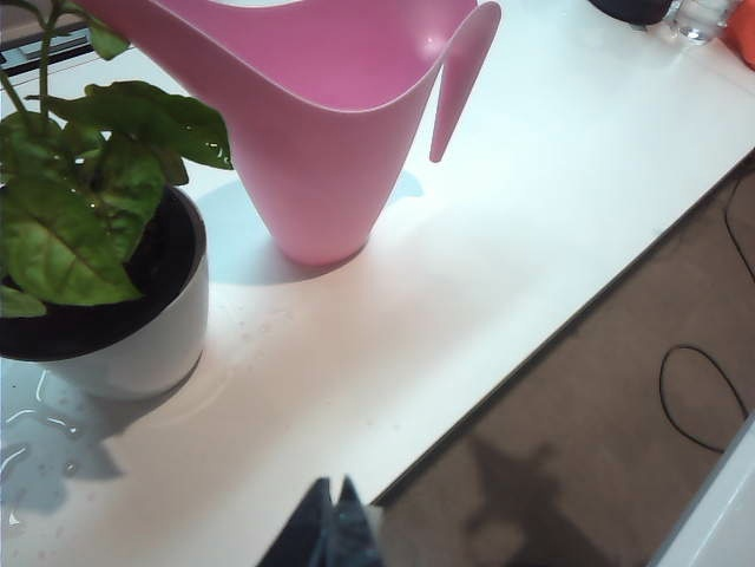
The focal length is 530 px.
Operator: The watering can at (319, 85) — how much sideways and how much up or down to line up? A rough figure will do. Say it as you would aloud.
Robot: left by five centimetres, up by one centimetre
Operator: What's the along-axis gap between the gripper tips and the watering can at (319, 85)? A rough figure will do. Say it as you would aloud.
Robot: thirty-seven centimetres
